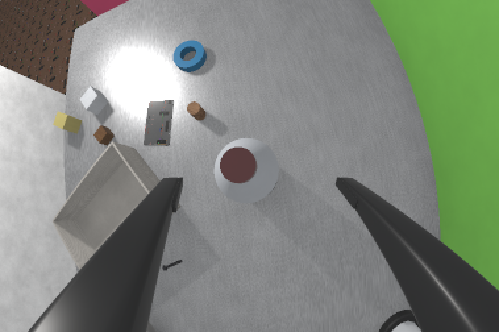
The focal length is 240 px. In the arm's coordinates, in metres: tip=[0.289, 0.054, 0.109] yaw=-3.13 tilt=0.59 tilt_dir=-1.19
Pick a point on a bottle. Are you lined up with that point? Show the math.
Bottle: at (244, 169)
Spot straight below the gripper: (269, 185)
Error right in the picture ≈ -0.020 m
Error up in the picture ≈ 0.012 m
Picture right, in the arm's axes = (cos(yaw), sin(yaw)) = (cos(-3.13), sin(-3.13)) = (-1.000, -0.012)
Picture up, in the arm's axes = (-sin(yaw), cos(yaw)) = (0.012, -1.000)
Move = error right * picture right + error up * picture up = -0.020 * (-1.000, -0.012) + 0.012 * (0.012, -1.000) = (0.020, -0.012) m
Goal = tip + move = (0.289, 0.054) + (0.020, -0.012) = (0.309, 0.042) m
Length of the move = sqrt(0.020^2 + (-0.012)^2) = 0.023 m
Lined up (within 0.02 m)? 0.023 >= 0.02, so no
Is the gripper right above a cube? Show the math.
Cube: at (103, 135)
Spot straight below the gripper: (269, 185)
Error right in the picture ≈ -0.308 m
Error up in the picture ≈ 0.092 m
Picture right, in the arm's axes = (cos(yaw), sin(yaw)) = (cos(-3.13), sin(-3.13)) = (-1.000, -0.012)
Picture up, in the arm's axes = (-sin(yaw), cos(yaw)) = (0.012, -1.000)
Move = error right * picture right + error up * picture up = -0.308 * (-1.000, -0.012) + 0.092 * (0.012, -1.000) = (0.309, -0.088) m
Goal = tip + move = (0.289, 0.054) + (0.309, -0.088) = (0.598, -0.034) m
Length of the move = sqrt(0.309^2 + (-0.088)^2) = 0.321 m
Lined up (within 0.02 m)? 0.321 >= 0.02, so no
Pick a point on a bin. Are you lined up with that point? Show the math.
Bin: at (103, 200)
Spot straight below the gripper: (269, 185)
Error right in the picture ≈ -0.318 m
Error up in the picture ≈ -0.035 m
Picture right, in the arm's axes = (cos(yaw), sin(yaw)) = (cos(-3.13), sin(-3.13)) = (-1.000, -0.012)
Picture up, in the arm's axes = (-sin(yaw), cos(yaw)) = (0.012, -1.000)
Move = error right * picture right + error up * picture up = -0.318 * (-1.000, -0.012) + (-0.035) * (0.012, -1.000) = (0.318, 0.039) m
Goal = tip + move = (0.289, 0.054) + (0.318, 0.039) = (0.607, 0.093) m
Length of the move = sqrt(0.318^2 + 0.039^2) = 0.320 m
Lined up (within 0.02 m)? 0.320 >= 0.02, so no
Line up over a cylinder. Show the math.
Cylinder: at (196, 111)
Spot straight below the gripper: (269, 185)
Error right in the picture ≈ -0.113 m
Error up in the picture ≈ 0.116 m
Picture right, in the arm's axes = (cos(yaw), sin(yaw)) = (cos(-3.13), sin(-3.13)) = (-1.000, -0.012)
Picture up, in the arm's axes = (-sin(yaw), cos(yaw)) = (0.012, -1.000)
Move = error right * picture right + error up * picture up = -0.113 * (-1.000, -0.012) + 0.116 * (0.012, -1.000) = (0.114, -0.115) m
Goal = tip + move = (0.289, 0.054) + (0.114, -0.115) = (0.403, -0.061) m
Length of the move = sqrt(0.114^2 + (-0.115)^2) = 0.162 m
Already lined up (within 0.02 m)? 0.162 >= 0.02, so no
